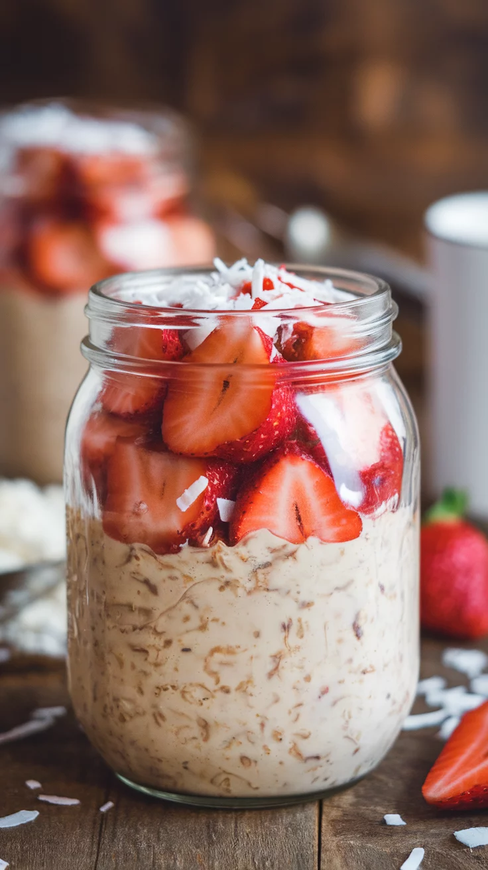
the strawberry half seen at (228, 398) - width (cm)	3
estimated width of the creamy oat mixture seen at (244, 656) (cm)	8
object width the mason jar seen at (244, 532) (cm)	8
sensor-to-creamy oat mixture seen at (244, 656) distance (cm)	38
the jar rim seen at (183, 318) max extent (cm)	7
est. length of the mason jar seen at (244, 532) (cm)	13
